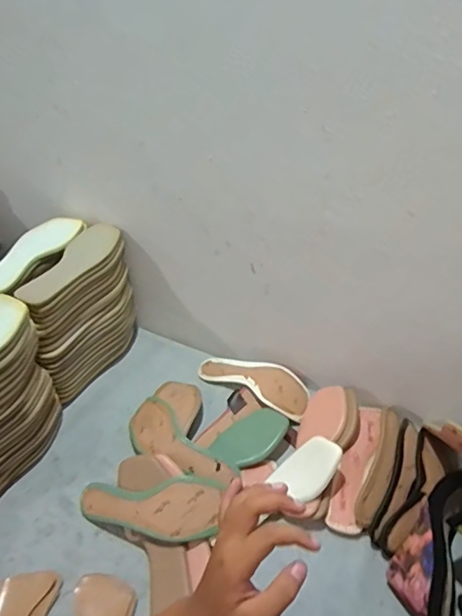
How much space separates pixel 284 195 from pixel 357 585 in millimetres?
560

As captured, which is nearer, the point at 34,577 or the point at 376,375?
the point at 34,577

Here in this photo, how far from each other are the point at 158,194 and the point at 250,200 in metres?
0.20

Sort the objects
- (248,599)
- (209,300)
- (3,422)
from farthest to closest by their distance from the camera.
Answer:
(209,300) → (3,422) → (248,599)

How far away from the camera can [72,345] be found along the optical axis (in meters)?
0.85

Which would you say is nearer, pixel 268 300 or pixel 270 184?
pixel 270 184

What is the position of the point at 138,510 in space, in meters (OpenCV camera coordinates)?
(-0.129, 0.284, 0.671)

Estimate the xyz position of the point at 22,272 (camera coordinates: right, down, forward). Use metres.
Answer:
(-0.353, -0.060, 0.835)

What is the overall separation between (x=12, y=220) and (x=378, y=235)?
32.27 inches

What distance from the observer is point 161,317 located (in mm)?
1014

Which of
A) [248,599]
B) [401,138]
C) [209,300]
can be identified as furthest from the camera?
[209,300]

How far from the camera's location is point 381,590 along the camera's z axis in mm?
644

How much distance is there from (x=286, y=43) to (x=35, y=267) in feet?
1.75

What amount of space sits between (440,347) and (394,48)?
432 mm

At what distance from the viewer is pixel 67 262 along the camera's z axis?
0.84m

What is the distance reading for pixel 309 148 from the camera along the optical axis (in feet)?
2.21

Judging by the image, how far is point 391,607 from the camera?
62.5cm

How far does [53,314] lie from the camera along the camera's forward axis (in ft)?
2.57

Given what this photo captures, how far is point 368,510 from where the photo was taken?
69.2 centimetres

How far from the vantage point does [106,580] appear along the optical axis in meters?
0.63

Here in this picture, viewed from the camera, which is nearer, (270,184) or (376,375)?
(270,184)

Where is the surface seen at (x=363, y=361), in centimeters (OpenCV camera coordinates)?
(22.1, 8.9, 79.4)

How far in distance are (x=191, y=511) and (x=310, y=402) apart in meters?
0.31
